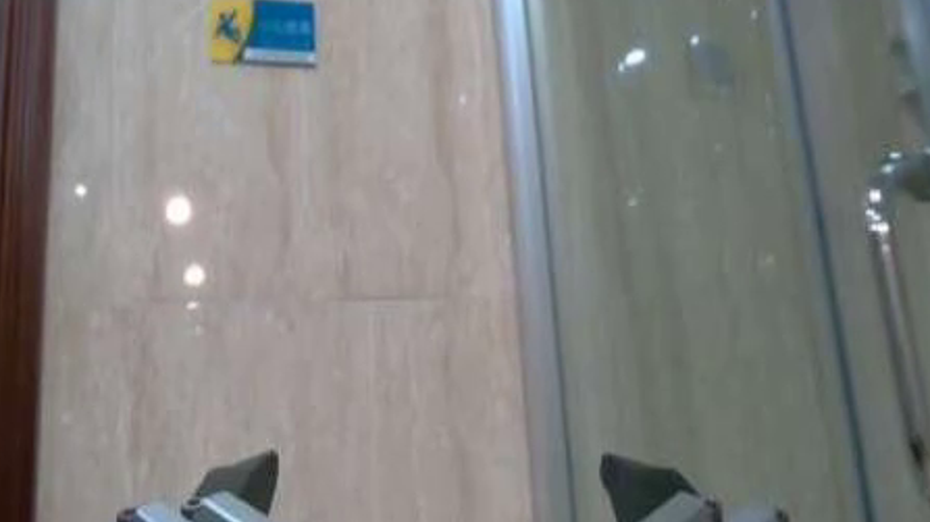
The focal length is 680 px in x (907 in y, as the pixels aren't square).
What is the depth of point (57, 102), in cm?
68.9
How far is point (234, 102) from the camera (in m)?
0.727
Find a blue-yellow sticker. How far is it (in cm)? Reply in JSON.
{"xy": [254, 30], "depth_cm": 74.9}
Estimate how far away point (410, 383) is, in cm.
70.3
